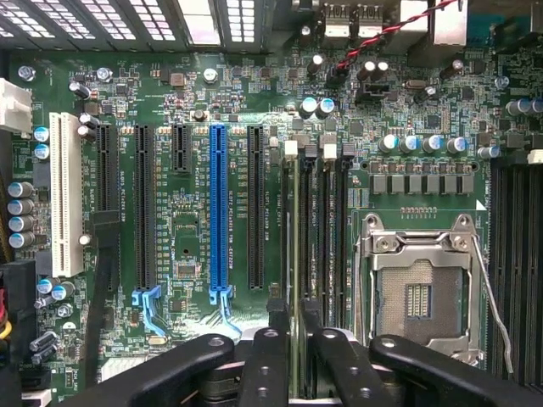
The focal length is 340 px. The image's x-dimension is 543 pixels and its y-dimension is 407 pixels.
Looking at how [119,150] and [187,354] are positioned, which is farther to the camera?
[119,150]

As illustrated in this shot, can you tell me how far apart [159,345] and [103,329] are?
1.33 inches

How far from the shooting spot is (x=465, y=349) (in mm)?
195

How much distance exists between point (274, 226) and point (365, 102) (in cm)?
8.9

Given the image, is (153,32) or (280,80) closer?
(153,32)

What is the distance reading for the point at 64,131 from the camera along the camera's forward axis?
0.17m

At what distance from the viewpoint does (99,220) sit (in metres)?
0.16

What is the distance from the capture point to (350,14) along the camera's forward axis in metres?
0.18

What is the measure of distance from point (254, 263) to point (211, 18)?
125 millimetres

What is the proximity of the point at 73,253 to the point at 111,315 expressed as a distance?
0.04 m

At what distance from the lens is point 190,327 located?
19.1cm

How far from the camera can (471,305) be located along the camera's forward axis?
0.20 metres

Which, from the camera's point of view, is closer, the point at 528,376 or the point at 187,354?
the point at 187,354

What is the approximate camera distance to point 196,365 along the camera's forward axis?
8.8cm

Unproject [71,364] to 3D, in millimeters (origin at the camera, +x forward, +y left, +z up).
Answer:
(189, 114, -90)

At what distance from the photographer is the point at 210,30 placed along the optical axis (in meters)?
0.16

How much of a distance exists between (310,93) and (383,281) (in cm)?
11.7

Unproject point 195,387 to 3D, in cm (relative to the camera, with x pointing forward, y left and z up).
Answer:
(9.2, 2.1, -5.0)

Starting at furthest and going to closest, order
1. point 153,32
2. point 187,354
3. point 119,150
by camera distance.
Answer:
1. point 119,150
2. point 153,32
3. point 187,354

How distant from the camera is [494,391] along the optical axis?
0.247 ft

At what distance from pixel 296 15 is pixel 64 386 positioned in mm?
243

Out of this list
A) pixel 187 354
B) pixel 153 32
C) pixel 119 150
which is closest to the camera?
pixel 187 354

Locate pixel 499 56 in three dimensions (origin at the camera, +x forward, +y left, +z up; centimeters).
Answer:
(19.6, -13.6, 9.0)
